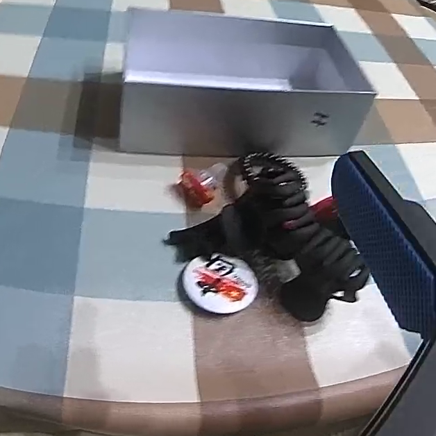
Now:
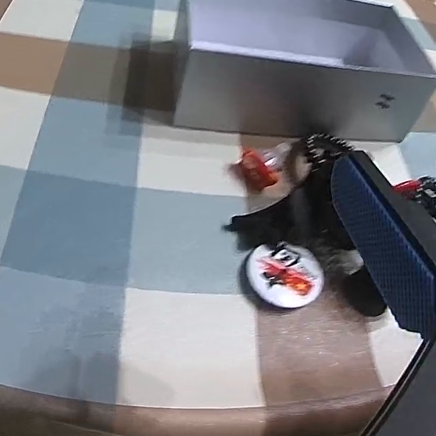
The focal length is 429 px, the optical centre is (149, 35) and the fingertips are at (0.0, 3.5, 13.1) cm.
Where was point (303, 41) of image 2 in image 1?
[248, 65]
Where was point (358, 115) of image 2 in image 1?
[295, 133]
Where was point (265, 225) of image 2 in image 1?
[200, 239]
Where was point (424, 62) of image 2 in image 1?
[361, 78]
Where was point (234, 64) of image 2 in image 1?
[170, 94]
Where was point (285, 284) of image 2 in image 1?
[218, 292]
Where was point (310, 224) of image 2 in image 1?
[243, 237]
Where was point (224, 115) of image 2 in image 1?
[165, 140]
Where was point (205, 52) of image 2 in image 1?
[142, 84]
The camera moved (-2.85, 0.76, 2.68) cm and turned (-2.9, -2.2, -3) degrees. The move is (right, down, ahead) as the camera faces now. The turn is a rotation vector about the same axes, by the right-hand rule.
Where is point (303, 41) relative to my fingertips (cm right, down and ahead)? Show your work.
Match in image 1: (248, 65)
Lens distortion: too large to triangulate
Estimated depth ≈ 34.1 cm
Right of the camera ≈ 12.8 cm
Down from the camera ≈ 0.5 cm
Offset = (right, down, depth) - fingertips = (12.8, 0.5, 34.1) - (0.0, 3.5, 13.1) = (12.8, -3.0, 21.0) cm
Between the fingers? no
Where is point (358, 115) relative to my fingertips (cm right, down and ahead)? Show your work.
Match in image 1: (295, 133)
Lens distortion: too large to triangulate
Estimated depth ≈ 26.1 cm
Right of the camera ≈ 14.1 cm
Down from the camera ≈ 5.4 cm
Offset = (right, down, depth) - fingertips = (14.1, 5.4, 26.1) - (0.0, 3.5, 13.1) = (14.1, 1.9, 13.0) cm
Between the fingers? no
